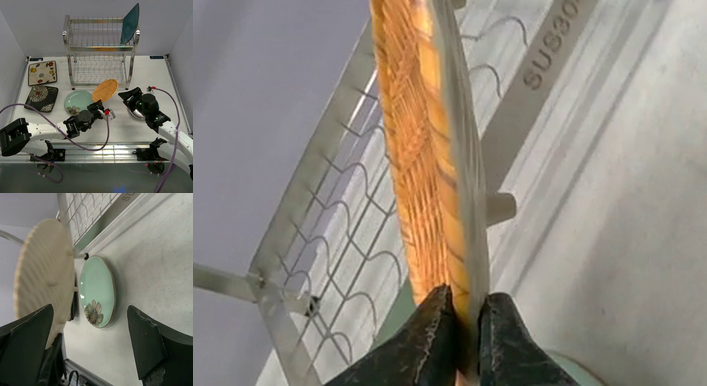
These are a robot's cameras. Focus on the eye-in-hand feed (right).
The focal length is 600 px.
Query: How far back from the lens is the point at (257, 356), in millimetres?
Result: 709mm.
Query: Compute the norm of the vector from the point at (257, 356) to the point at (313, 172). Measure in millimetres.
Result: 259mm.
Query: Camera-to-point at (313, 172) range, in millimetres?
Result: 596mm.
